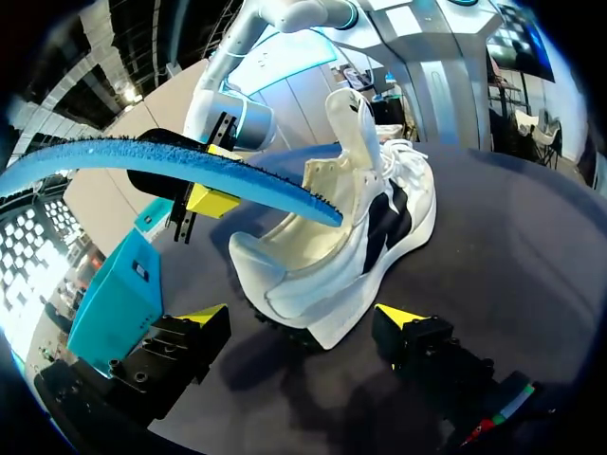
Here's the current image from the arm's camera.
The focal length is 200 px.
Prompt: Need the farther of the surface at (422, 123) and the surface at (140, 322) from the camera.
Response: The surface at (422, 123), I'd say.

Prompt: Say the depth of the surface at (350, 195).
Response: About 217 millimeters.

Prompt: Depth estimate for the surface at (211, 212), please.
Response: About 121 millimeters.

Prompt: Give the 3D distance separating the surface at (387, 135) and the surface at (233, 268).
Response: Close to 2230 millimeters.

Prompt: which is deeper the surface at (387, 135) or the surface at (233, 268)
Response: It's the surface at (387, 135).

